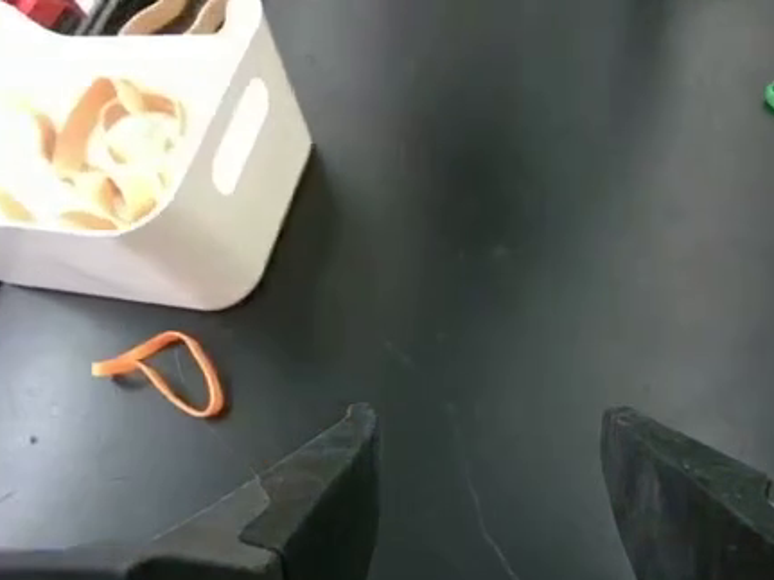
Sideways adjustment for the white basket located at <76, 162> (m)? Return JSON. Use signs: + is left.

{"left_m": 0.224}

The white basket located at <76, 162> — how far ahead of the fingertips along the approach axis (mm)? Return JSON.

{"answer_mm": 251}

